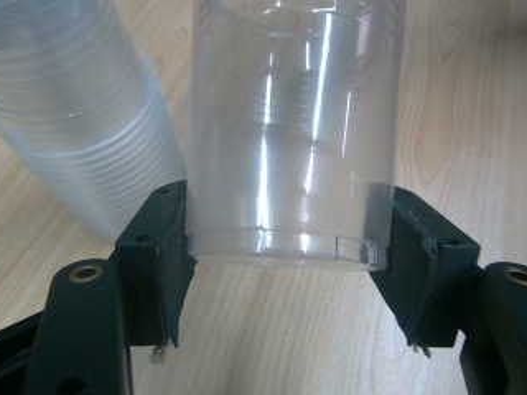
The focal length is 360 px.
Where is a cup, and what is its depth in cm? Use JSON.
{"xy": [297, 76], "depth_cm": 7.6}
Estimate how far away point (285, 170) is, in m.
0.076
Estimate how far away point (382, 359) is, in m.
0.177
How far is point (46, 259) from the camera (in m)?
0.213
